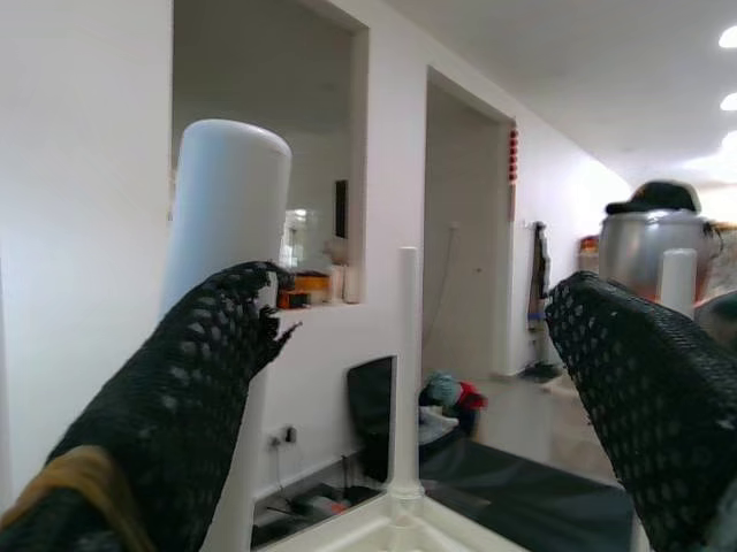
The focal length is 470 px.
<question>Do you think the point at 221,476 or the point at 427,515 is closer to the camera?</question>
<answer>The point at 221,476</answer>
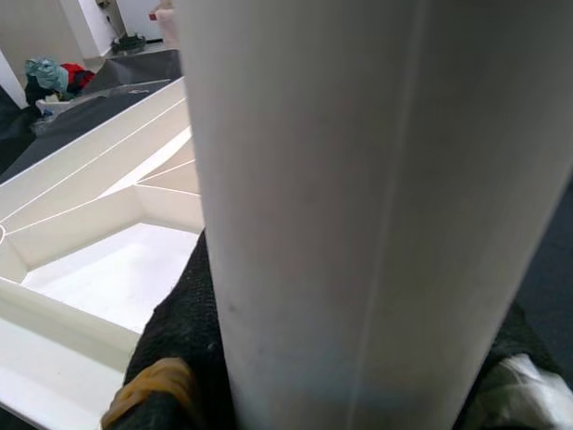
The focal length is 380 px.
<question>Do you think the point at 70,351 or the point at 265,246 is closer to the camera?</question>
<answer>The point at 265,246</answer>
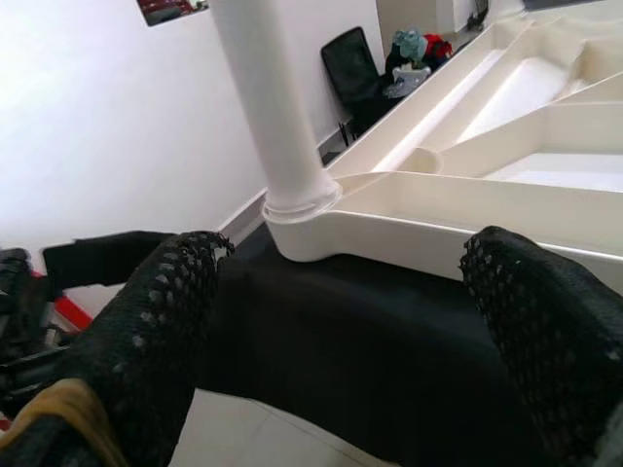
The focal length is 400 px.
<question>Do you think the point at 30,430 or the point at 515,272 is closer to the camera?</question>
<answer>The point at 30,430</answer>
